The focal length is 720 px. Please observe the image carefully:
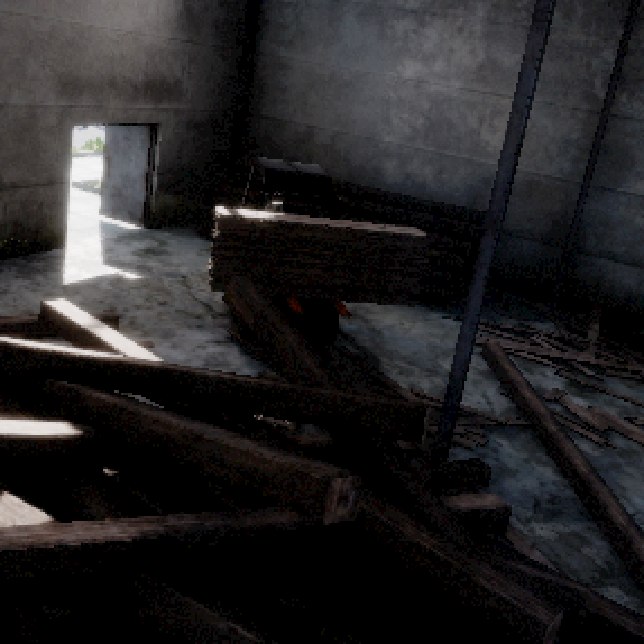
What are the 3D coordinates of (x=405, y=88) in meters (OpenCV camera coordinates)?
(1.76, -4.94, 14.80)

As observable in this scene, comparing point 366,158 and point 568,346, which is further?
point 366,158

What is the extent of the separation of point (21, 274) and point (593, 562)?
908 cm

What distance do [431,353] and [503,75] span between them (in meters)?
6.38

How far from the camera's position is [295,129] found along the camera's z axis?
16.1m

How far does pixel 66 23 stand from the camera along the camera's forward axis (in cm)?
1148

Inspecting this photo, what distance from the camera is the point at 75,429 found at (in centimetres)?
523

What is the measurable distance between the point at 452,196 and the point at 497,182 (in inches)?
344

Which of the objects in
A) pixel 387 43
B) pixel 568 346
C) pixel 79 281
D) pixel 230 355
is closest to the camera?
pixel 230 355

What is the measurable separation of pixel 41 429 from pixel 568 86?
11872mm

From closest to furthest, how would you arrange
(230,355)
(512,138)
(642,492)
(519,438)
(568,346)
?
1. (512,138)
2. (642,492)
3. (519,438)
4. (230,355)
5. (568,346)

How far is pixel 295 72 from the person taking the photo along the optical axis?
15794mm

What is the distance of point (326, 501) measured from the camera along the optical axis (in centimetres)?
359

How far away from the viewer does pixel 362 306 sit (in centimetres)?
1257

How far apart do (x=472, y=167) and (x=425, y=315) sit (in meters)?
3.86

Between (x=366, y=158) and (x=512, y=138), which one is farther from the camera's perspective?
(x=366, y=158)

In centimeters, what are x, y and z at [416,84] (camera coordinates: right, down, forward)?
(198, -499, 1468)

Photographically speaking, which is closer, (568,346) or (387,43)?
(568,346)

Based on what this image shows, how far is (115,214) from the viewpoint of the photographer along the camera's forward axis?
15361mm

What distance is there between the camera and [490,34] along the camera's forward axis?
13.8 metres

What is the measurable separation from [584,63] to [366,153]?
4747mm

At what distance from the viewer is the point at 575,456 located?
8.08 meters

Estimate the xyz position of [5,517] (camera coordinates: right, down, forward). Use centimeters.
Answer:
(-198, 121, 461)
